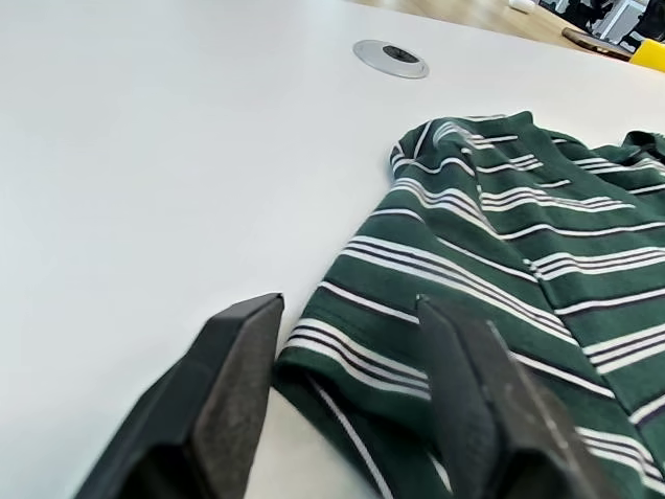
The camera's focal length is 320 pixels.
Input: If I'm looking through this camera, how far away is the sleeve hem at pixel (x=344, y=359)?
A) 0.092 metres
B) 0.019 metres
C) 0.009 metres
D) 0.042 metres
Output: A
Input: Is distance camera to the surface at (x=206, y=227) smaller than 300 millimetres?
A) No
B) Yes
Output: B
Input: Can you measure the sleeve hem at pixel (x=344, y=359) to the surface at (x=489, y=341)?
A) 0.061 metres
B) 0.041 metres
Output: B
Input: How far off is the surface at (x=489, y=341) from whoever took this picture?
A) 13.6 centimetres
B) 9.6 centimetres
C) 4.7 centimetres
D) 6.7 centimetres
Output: D
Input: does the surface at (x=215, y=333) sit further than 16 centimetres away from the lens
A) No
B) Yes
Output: A
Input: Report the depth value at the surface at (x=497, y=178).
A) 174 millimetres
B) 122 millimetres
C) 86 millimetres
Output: A
